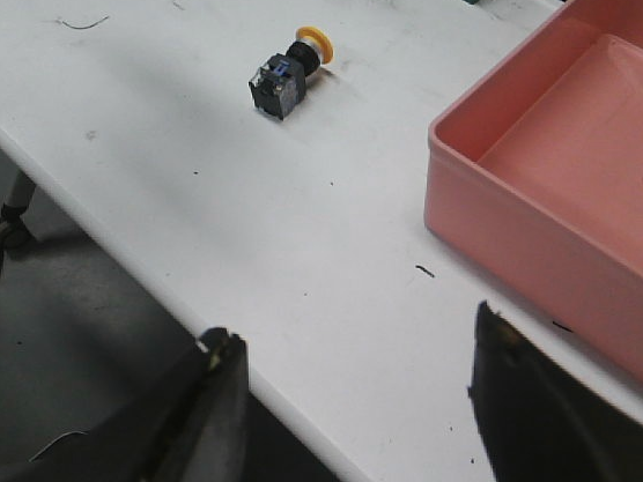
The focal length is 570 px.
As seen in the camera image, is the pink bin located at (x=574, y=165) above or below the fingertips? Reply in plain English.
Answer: In the camera image, the pink bin located at (x=574, y=165) is above the fingertips.
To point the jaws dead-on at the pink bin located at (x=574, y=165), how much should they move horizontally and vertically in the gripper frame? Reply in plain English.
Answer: You'd move 17.7 cm right and 5.7 cm down.
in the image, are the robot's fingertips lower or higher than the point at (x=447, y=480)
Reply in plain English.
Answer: The robot's fingertips are higher in the image.
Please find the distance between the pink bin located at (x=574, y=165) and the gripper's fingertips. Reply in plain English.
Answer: That's about 39.1 cm.
